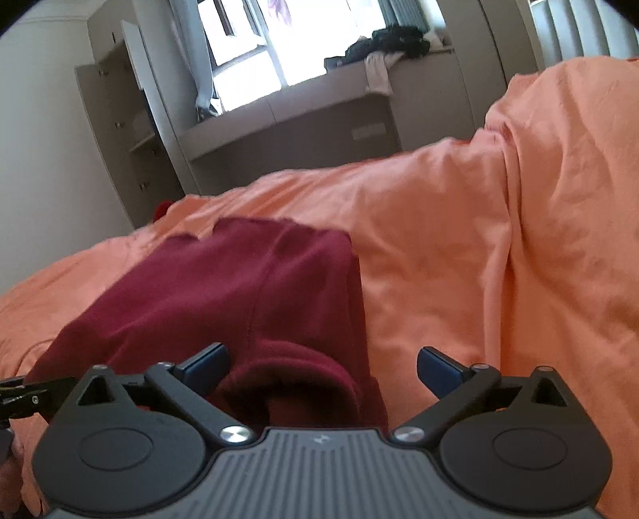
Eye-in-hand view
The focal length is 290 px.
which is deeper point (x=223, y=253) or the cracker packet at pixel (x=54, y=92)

no cracker packet visible

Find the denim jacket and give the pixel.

no denim jacket in view

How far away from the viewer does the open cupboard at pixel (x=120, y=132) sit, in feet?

5.5 ft

